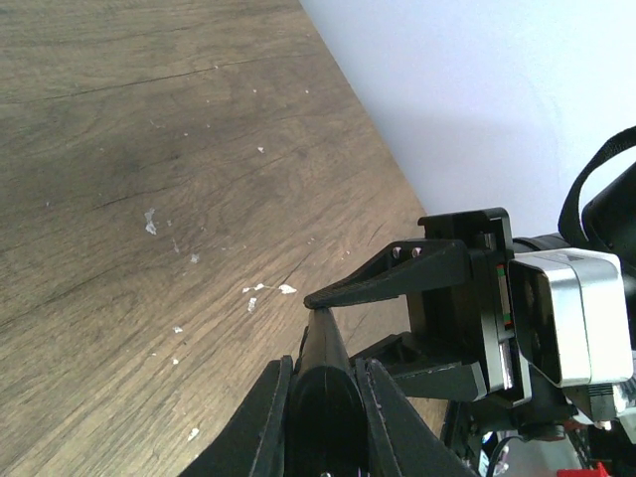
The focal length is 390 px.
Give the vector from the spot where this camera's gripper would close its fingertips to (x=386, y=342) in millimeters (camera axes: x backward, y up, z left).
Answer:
(-133, -24, -37)

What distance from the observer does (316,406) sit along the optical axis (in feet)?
0.232

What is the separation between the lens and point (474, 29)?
620 millimetres

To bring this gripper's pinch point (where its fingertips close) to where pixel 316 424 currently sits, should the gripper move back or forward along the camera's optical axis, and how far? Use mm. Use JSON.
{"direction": "back", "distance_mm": 31}

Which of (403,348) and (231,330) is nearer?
(403,348)

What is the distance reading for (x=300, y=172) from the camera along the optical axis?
48.8cm

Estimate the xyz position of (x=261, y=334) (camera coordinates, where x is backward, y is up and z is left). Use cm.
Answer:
(-35.6, -8.4, 5.5)

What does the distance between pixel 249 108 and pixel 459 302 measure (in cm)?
35.7

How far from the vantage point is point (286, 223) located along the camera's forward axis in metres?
0.435

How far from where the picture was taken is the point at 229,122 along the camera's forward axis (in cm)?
42.4

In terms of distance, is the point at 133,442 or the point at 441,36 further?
the point at 441,36

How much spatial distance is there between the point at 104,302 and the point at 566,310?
270 mm

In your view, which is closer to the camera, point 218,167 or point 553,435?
point 218,167

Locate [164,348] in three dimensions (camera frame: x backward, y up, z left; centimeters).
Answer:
(-28.5, -7.8, 11.6)

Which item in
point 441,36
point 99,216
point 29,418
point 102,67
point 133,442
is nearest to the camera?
point 29,418

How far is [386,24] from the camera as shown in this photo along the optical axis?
26.45 inches

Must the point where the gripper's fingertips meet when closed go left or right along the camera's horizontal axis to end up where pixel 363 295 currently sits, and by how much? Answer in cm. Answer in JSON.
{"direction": "right", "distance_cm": 1.9}

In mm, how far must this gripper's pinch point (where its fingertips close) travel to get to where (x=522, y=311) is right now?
107

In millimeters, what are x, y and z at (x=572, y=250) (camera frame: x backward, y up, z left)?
(-161, -4, -105)

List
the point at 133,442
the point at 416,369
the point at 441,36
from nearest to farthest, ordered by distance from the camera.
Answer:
the point at 416,369 < the point at 133,442 < the point at 441,36

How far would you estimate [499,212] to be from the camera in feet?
0.631

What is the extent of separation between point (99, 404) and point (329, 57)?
62.2 centimetres

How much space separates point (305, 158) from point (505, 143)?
38.7 cm

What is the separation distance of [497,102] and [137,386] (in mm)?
665

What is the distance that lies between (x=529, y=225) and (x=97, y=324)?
0.715 m

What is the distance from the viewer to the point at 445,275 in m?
0.186

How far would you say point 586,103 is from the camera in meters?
0.601
